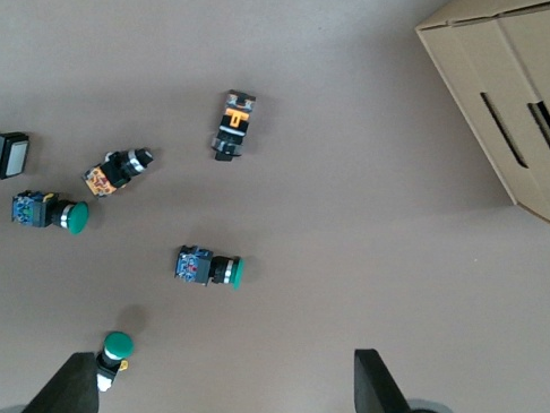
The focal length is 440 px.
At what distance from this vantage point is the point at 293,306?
0.57 m

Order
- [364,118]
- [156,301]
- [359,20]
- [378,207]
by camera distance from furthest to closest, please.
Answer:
[156,301] → [378,207] → [364,118] → [359,20]

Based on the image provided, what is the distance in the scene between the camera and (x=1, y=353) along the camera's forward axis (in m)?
0.58

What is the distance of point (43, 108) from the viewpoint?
0.48m

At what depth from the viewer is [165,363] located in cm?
59.4

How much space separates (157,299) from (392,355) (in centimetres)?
32.1

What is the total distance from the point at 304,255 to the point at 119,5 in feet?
1.15

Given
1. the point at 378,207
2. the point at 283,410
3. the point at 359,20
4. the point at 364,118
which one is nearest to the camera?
the point at 359,20

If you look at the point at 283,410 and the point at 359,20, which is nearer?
the point at 359,20

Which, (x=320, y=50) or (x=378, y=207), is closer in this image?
(x=320, y=50)

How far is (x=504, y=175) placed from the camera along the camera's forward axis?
50.6 centimetres

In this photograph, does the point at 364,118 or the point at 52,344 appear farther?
the point at 52,344

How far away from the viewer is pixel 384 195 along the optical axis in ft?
1.72

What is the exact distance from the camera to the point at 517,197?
20.04 inches

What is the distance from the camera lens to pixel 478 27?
33.5cm

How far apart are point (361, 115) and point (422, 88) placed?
0.234 feet

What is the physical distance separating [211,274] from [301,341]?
0.528 feet

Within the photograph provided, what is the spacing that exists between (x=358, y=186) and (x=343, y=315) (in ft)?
0.57

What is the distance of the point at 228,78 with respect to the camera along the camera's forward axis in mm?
475

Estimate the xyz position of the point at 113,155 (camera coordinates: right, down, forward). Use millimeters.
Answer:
(-180, -57, 480)

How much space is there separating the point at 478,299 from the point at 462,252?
0.235 ft

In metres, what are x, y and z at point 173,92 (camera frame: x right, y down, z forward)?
(-0.112, -0.127, 0.478)

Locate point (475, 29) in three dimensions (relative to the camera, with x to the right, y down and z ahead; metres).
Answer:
(0.155, -0.137, 0.341)
